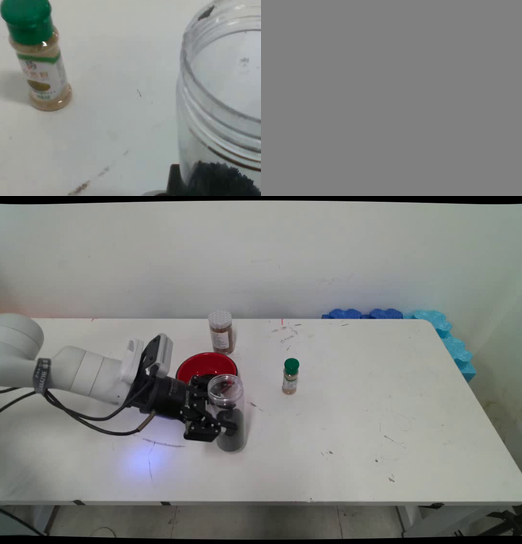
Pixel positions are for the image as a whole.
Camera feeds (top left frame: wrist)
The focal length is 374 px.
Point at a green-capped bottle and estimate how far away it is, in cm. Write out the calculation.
Pixel: (37, 50)
Opposite edges: (18, 56), (58, 43)
Apparent span = √((58 − 18)² + (56 − 43)²) = 42 px
Physical span ≈ 3.3 cm
Depth = focal length × physical span / apparent span = 374 × 3.3 / 42 = 29.4 cm
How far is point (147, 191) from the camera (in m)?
0.307
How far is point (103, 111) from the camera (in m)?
0.356
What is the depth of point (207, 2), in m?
0.457
